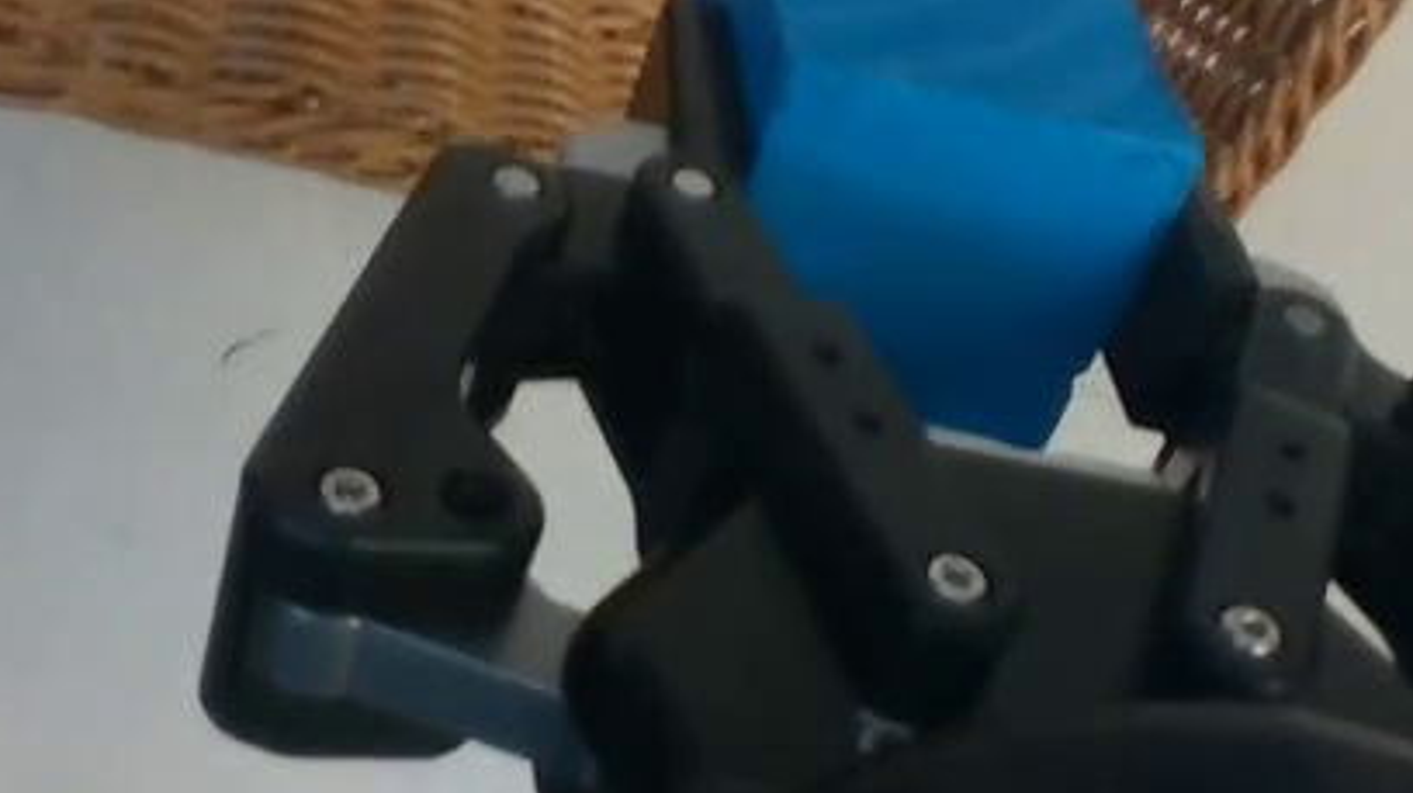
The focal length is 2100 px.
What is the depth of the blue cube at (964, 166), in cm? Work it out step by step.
True size ~ 4.2 cm
Endpoints: (747, 107), (1168, 222)
Size in the image = sqrt((1168 - 747)**2 + (222 - 107)**2) = 436 px
Depth = focal length * true size / size in the image = 2100 * 4.2 / 436 = 20.2 cm
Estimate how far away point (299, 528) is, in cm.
14.5
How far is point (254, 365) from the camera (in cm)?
51.4
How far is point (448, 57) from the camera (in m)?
0.423
